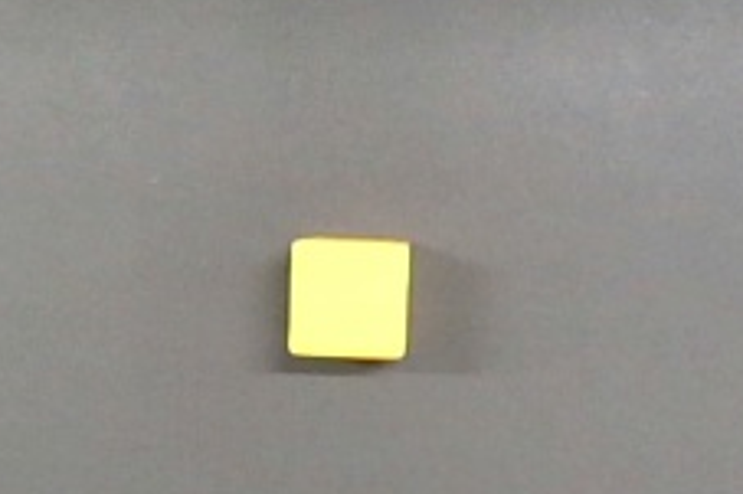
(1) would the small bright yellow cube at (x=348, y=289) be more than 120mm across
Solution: no
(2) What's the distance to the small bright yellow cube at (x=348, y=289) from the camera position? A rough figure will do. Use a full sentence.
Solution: Looking through the camera, the small bright yellow cube at (x=348, y=289) is about 550mm away.
